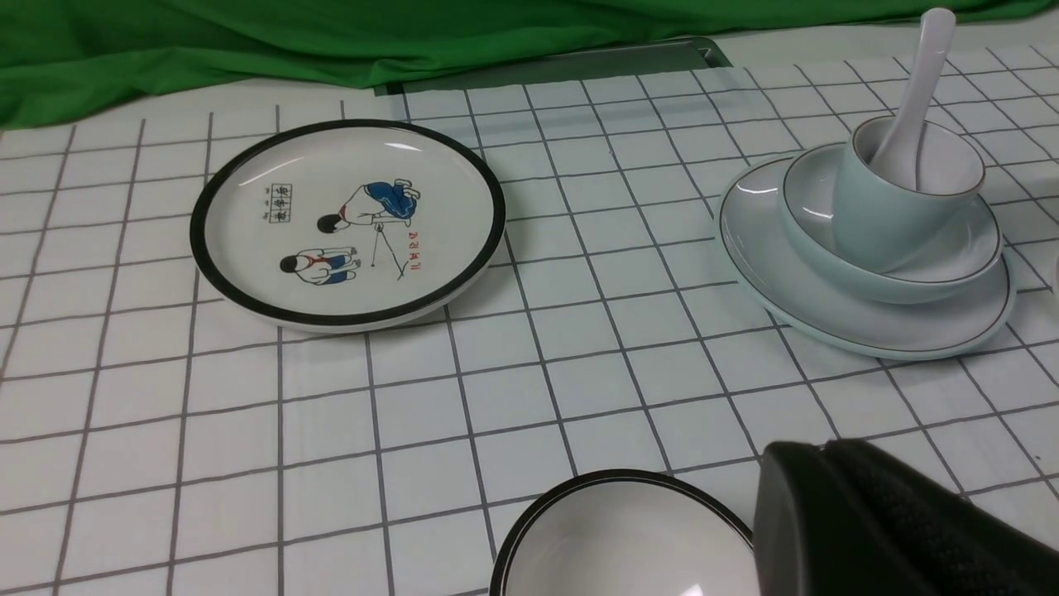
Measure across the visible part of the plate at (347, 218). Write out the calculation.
Actual span: about 18.6 cm
Edge pixels: (190, 225), (504, 225)
Span in pixels = 504 - 190 = 314 px
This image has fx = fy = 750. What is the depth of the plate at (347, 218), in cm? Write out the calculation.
Distance from the camera = focal length * actual span / span in pixels = 750 * 18.6 / 314 = 44.4 cm
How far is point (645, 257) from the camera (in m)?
0.479
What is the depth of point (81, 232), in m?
0.468
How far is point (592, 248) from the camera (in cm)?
48.3
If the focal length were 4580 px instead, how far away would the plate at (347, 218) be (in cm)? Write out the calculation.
Distance from the camera = focal length * actual span / span in pixels = 4580 * 18.6 / 314 = 271.3 cm
